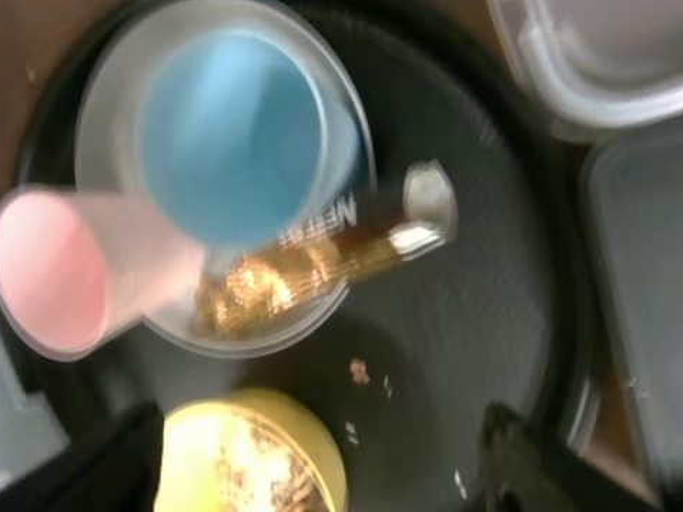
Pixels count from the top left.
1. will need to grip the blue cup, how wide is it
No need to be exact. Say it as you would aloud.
eight centimetres
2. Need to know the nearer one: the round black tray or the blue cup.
the blue cup
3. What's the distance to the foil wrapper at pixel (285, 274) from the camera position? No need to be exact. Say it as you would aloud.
twenty-three centimetres
